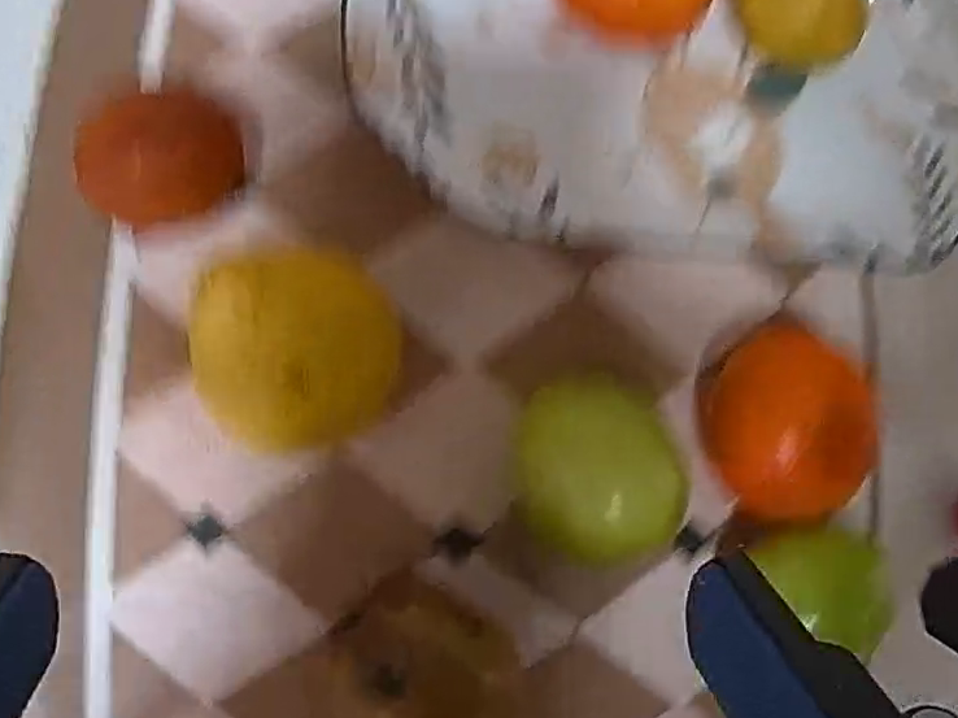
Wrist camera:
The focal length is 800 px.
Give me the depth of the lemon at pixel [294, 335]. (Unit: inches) The depth is 8.2 in.
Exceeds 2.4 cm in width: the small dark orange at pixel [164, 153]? yes
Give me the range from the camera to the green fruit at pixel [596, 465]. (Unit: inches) That's 8.4 in.
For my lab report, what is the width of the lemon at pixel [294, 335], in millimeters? Probably around 60 mm.
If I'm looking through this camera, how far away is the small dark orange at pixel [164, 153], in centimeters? Depth: 22.9 cm.
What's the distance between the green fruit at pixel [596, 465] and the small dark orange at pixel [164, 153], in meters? approx 0.155 m
